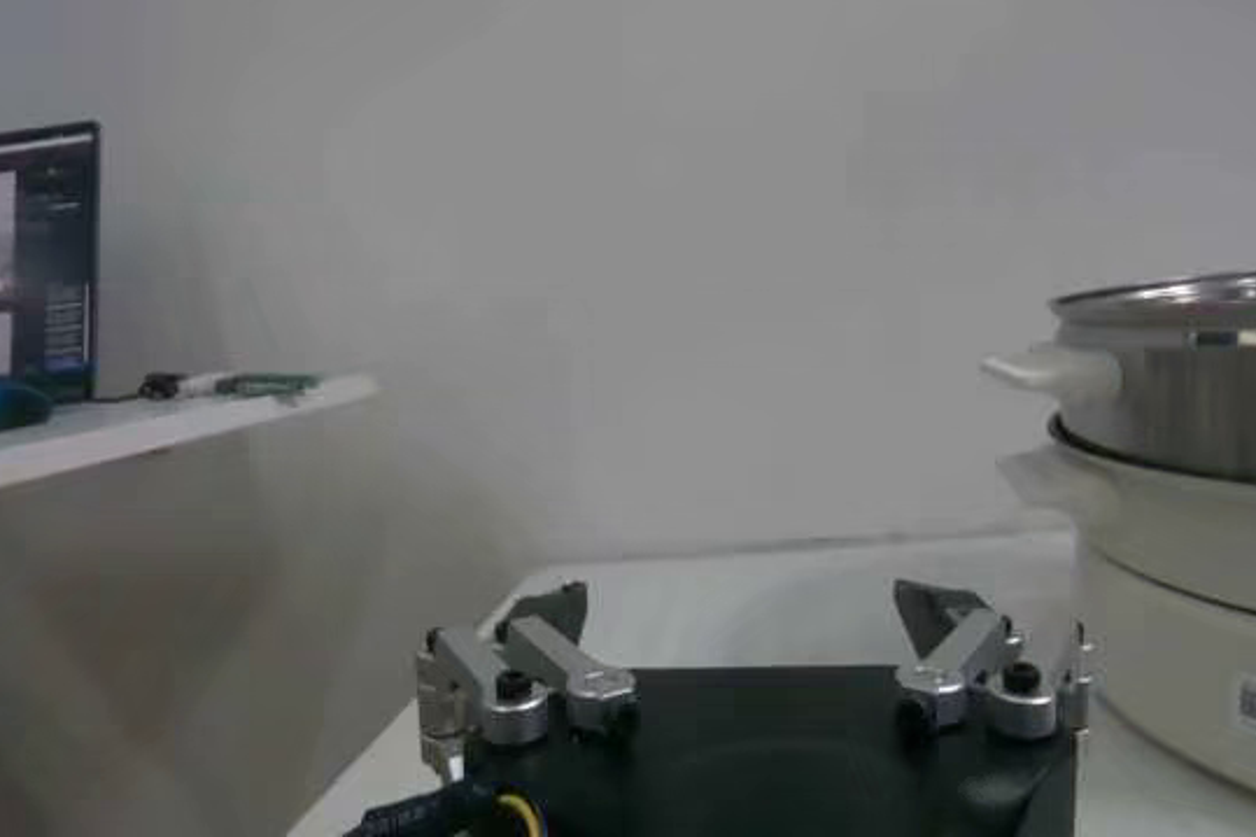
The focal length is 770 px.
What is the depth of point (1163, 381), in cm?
32.7
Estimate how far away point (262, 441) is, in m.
0.79
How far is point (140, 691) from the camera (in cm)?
85.8
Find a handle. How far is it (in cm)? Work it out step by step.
Pixel: (1073, 374)
Edges: (984, 361), (1120, 382)
Span in pixels = sqrt((1120 - 984)**2 + (382 - 361)**2) = 138 px
Physical span ~ 6.9 cm
Depth = focal length * physical span / span in pixels = 770 * 6.9 / 138 = 38.5 cm
